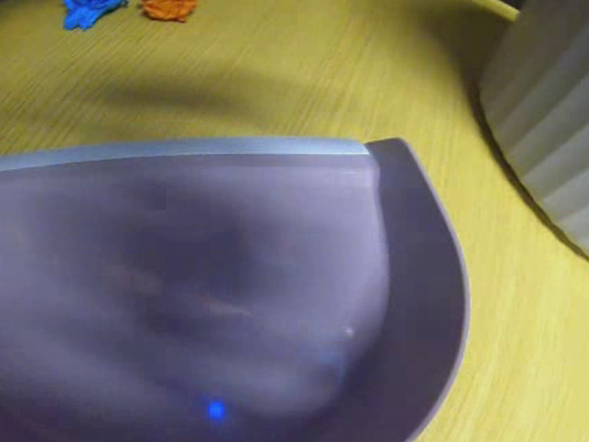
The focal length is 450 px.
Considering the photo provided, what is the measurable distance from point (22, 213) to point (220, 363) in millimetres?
94

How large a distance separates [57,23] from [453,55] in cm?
25.4

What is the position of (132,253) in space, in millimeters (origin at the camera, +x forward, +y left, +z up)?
(139, 54, -12)

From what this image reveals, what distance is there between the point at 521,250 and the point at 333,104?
0.12 m

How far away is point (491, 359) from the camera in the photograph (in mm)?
166

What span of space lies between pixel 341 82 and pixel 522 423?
0.20 meters

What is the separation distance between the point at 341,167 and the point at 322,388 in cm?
9.2

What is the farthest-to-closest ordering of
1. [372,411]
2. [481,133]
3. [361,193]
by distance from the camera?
1. [481,133]
2. [361,193]
3. [372,411]

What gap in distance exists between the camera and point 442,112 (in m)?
0.23

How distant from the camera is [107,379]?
0.389 ft

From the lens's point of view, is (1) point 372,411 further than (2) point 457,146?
No

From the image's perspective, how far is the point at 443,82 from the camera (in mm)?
249

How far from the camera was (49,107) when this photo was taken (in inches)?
7.23

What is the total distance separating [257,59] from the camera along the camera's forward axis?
223 millimetres

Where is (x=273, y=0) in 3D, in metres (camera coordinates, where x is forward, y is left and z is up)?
(0.258, 0.002, 0.166)

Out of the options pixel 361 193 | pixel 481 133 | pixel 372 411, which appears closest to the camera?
pixel 372 411

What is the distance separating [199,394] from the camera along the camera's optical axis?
0.12 m

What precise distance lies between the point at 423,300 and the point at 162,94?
15.5cm

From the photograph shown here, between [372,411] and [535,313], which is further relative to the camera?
[535,313]

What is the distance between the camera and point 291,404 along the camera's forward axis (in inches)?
5.02

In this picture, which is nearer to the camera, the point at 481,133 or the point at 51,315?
the point at 51,315

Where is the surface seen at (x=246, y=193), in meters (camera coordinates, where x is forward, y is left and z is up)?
(0.156, 0.017, 0.011)

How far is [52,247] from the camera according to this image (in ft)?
0.44
